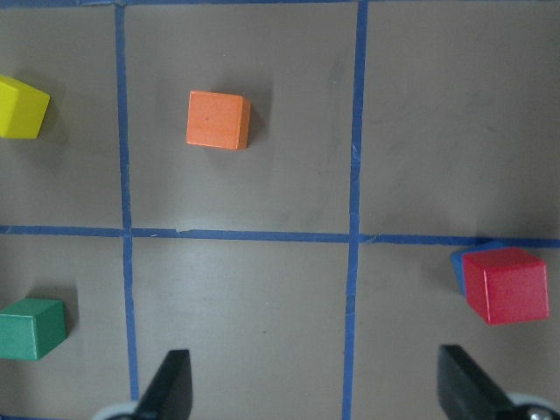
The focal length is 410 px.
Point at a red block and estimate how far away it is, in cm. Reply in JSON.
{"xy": [504, 279], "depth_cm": 32.7}
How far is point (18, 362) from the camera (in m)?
0.483
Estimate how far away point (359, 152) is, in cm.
41.1
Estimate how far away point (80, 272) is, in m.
0.457
